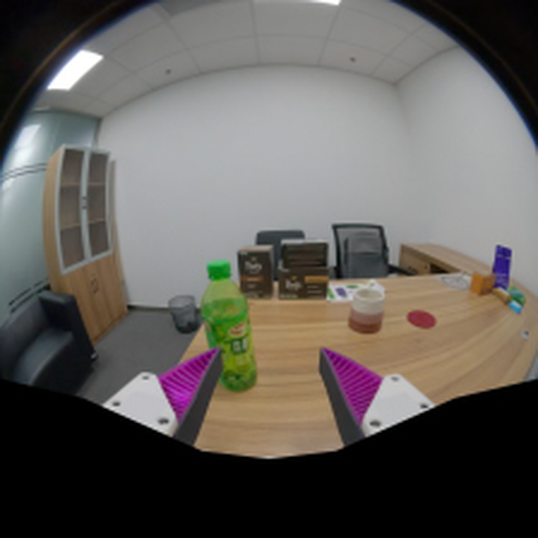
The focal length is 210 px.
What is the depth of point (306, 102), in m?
1.416
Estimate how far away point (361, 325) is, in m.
0.397
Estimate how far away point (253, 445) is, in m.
0.183
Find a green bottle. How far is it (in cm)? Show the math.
Pixel: (229, 327)
Endpoints: (206, 329), (249, 323)
Size in pixels = √((249 − 206)² + (329 − 323)²) = 43 px
Actual size ≈ 5.4 cm
Distance = focal length × actual size / size in pixels = 210 × 5.4 / 43 = 26.4 cm
